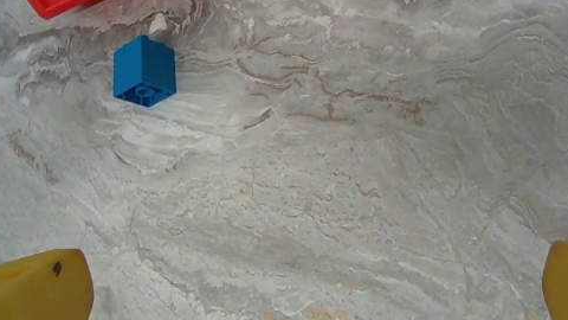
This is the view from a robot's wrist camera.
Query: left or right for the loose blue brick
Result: left
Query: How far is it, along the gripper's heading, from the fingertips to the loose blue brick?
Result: roughly 23.2 cm
